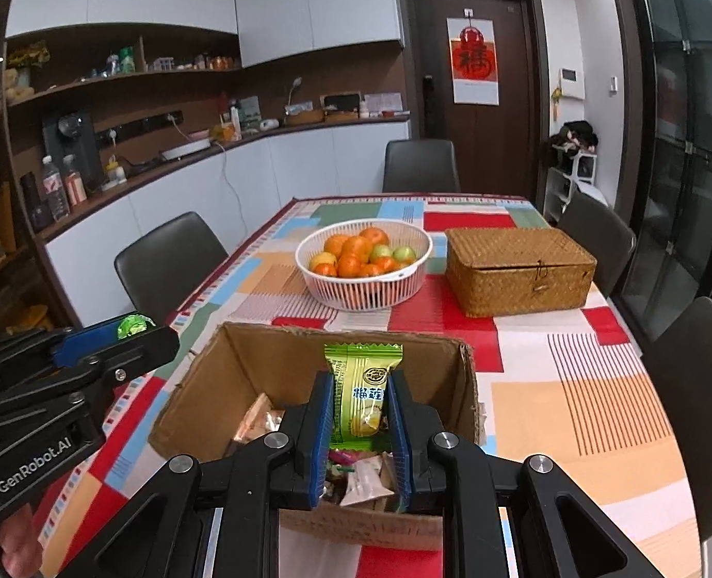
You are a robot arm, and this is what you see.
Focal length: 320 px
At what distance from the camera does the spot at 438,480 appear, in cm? Somewhere near 6.5 cm.
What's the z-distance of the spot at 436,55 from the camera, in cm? It's 173.9 cm away.
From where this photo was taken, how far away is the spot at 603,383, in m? Around 0.331 m.
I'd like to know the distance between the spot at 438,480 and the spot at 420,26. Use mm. Estimated: 2488 mm.
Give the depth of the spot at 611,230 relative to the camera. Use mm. Estimated at 544 mm.
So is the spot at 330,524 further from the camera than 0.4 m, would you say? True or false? False.
